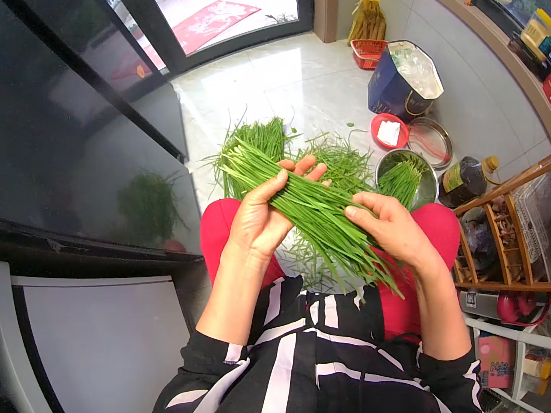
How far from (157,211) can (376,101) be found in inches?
43.40

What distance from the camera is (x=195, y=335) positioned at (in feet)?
0.944

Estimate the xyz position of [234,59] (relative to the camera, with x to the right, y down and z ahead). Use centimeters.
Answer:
(-24.8, -89.3, 120.9)

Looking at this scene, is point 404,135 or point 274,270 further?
point 404,135

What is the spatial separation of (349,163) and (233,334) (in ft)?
2.680

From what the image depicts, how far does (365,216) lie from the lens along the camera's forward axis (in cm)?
27.9

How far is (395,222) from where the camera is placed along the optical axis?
0.829 ft

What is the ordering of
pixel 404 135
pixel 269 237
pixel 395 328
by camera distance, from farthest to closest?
1. pixel 404 135
2. pixel 395 328
3. pixel 269 237

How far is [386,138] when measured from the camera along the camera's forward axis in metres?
0.913

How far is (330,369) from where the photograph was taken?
24.0 centimetres

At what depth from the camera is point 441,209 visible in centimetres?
39.0

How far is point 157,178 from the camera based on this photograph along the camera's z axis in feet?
3.234

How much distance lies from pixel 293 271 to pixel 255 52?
124.9 centimetres

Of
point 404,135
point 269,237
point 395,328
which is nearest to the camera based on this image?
point 269,237

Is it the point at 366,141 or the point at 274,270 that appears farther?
the point at 366,141

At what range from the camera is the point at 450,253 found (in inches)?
13.87

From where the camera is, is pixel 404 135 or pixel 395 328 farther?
pixel 404 135

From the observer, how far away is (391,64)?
0.717 m

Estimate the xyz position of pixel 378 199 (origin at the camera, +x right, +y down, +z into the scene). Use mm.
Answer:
(130, -9, 278)

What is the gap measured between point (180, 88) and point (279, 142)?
2.431ft

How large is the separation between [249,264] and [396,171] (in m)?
0.799

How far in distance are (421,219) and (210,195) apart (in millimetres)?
791

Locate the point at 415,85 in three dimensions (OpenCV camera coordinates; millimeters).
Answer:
(533, -465, 697)
